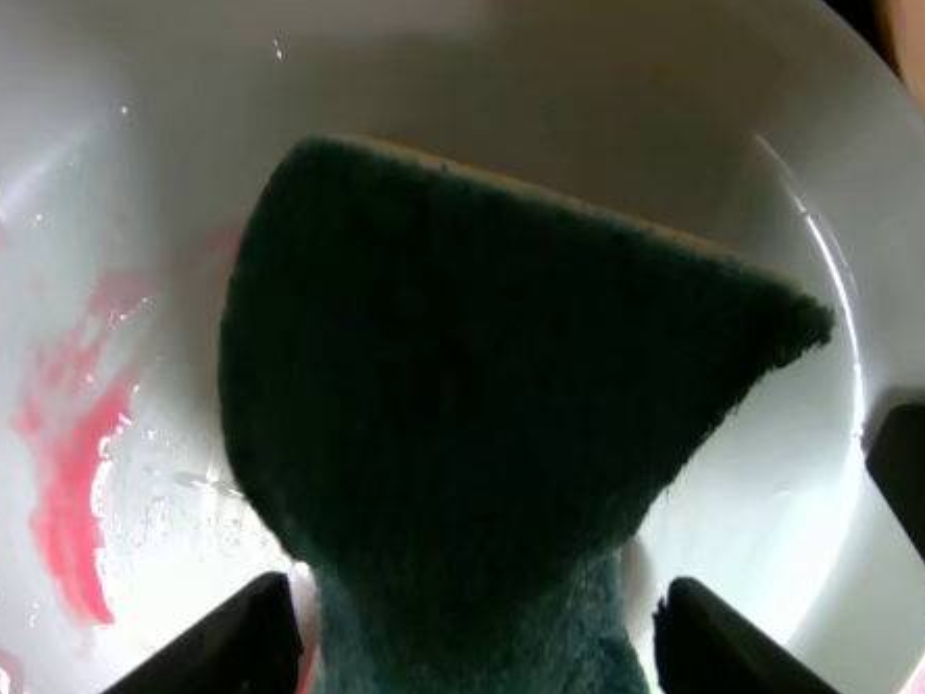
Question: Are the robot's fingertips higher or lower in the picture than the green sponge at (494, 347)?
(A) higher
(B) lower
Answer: (B) lower

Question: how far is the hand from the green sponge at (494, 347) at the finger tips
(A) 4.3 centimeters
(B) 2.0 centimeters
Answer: (A) 4.3 centimeters

